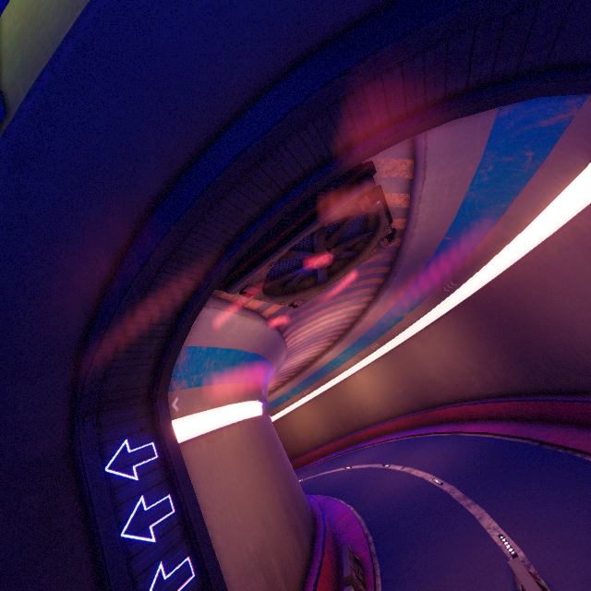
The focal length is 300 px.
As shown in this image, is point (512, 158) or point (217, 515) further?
point (217, 515)

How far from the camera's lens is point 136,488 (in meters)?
7.18

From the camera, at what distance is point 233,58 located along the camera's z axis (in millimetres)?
4930

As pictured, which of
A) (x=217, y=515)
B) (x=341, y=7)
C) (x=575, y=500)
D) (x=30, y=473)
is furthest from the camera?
(x=575, y=500)

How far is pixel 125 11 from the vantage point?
12.8ft

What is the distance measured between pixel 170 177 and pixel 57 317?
380cm

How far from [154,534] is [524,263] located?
15776 millimetres

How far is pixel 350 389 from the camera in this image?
38000mm

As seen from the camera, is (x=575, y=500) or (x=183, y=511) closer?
(x=183, y=511)

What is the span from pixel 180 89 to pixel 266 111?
151 cm

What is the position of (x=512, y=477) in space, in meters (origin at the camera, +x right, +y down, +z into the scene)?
(9.67, 8.11, 13.14)

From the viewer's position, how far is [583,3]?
449cm

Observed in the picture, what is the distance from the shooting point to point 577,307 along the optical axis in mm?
11266

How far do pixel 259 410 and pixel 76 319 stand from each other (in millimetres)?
14343

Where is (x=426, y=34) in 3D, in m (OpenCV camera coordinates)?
(2.05, -4.09, 4.63)

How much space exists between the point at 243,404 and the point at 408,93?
1458 centimetres

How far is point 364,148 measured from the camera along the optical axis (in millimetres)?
6930

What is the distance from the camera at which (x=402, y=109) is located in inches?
252

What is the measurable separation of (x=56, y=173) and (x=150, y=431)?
6.80 m

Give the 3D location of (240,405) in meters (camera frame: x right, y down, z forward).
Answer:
(-2.80, 5.62, 15.05)

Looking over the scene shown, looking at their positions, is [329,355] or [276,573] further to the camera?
[329,355]

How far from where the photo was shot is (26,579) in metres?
5.04

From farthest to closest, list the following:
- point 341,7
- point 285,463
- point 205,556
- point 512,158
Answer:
point 285,463 → point 512,158 → point 205,556 → point 341,7
